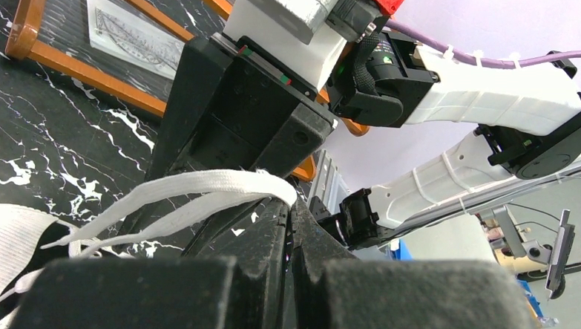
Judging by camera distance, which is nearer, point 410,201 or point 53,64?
point 53,64

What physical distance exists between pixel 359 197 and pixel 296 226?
1.482ft

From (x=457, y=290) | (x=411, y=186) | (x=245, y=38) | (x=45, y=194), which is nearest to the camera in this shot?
(x=457, y=290)

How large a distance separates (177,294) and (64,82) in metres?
0.377

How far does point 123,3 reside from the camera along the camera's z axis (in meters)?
0.420

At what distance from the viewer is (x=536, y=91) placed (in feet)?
0.988

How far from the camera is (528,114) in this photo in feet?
1.044

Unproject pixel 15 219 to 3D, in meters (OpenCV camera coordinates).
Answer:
(-0.182, 0.036, 0.212)

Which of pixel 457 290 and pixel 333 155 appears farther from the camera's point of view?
pixel 333 155

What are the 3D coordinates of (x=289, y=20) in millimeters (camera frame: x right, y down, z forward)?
(0, -56, 124)

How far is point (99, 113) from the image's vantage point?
1.122ft

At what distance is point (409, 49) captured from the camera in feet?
0.908

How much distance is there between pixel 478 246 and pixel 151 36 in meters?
2.961

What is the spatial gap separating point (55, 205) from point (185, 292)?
30.5 centimetres

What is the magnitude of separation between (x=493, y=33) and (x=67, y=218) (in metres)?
0.743

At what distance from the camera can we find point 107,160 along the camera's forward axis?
328 millimetres

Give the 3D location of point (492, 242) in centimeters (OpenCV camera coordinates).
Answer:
(176.5, 68.1, 276.2)

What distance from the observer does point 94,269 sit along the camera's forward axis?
1.30 inches

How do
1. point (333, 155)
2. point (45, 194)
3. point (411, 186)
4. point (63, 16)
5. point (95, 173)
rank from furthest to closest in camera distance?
1. point (333, 155)
2. point (411, 186)
3. point (63, 16)
4. point (95, 173)
5. point (45, 194)

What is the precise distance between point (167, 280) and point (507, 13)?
0.761 meters

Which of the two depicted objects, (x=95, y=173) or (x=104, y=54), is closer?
(x=95, y=173)

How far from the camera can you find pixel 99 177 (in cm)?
31.3

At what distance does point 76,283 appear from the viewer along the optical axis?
0.105ft
